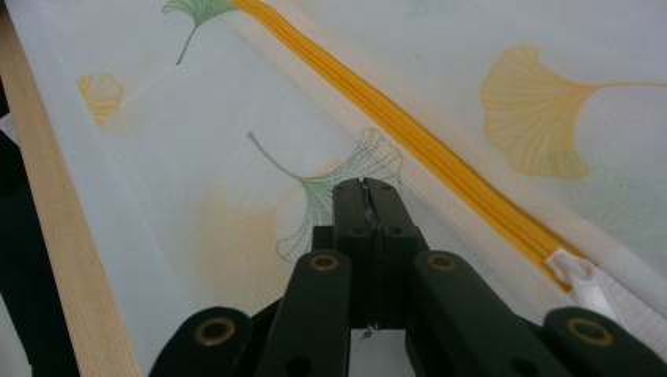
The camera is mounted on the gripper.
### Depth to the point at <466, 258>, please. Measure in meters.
Approx. 0.102 meters.

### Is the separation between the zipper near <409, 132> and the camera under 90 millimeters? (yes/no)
No.

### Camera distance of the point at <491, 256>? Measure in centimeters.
Approx. 10.0 centimeters.

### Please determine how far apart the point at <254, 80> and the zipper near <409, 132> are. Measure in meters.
Approx. 0.074 meters.

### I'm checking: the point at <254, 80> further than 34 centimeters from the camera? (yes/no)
No.

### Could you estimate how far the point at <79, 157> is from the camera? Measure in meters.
Approx. 0.154 meters.

